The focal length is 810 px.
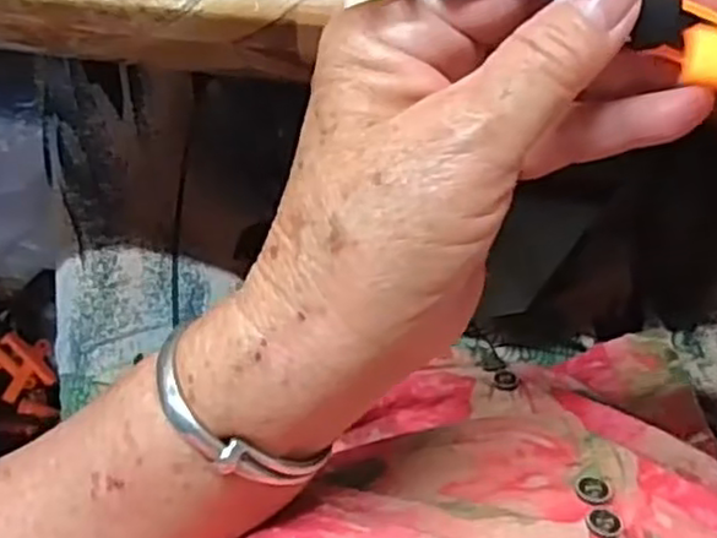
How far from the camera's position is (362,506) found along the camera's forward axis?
10.41 inches

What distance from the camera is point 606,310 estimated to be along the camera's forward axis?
447 mm

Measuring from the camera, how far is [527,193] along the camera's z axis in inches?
28.30

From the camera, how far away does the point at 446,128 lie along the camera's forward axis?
18.0cm

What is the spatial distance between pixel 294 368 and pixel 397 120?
6.4 centimetres

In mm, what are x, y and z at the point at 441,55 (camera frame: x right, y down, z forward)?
(21, -54, 199)

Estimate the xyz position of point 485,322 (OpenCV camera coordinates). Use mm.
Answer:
(71, 28, 464)

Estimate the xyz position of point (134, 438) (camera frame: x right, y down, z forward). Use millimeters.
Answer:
(-59, 43, 214)

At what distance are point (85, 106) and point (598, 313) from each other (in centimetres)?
29.2

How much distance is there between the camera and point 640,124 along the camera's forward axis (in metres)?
0.216

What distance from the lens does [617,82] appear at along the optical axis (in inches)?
8.89

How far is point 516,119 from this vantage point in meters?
0.182

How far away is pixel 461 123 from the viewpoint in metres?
0.179

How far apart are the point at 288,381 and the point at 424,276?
0.139ft

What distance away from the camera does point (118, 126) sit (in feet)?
1.315

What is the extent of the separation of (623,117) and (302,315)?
0.102 meters
